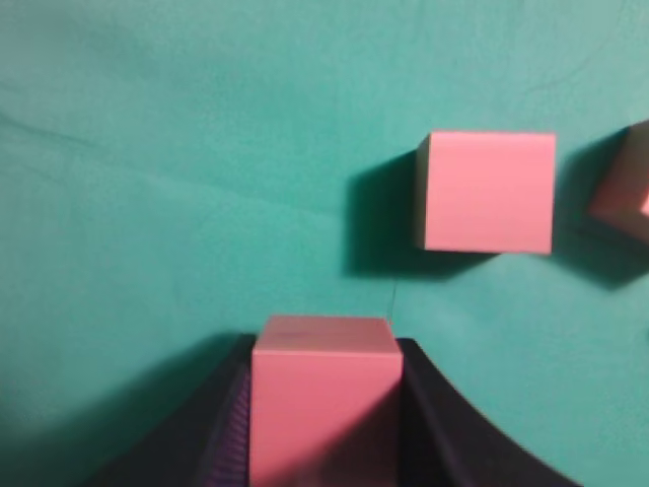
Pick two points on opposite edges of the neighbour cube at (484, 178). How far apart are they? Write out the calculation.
Actual size ≈ 3.1 cm
Edges: (482, 252), (486, 132)
Apparent size = √((486 - 482)² + (252 - 132)²) = 120 px
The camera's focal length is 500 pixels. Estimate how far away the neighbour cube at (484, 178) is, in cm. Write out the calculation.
Distance from the camera = focal length · actual size / apparent size = 500 · 3.1 / 120 = 12.9 cm
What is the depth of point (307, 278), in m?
0.161
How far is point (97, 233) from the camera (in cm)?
16.7
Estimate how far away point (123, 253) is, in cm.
16.6
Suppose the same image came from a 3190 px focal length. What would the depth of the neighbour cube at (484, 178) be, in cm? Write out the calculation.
Distance from the camera = focal length · actual size / apparent size = 3190 · 3.1 / 120 = 82.4 cm
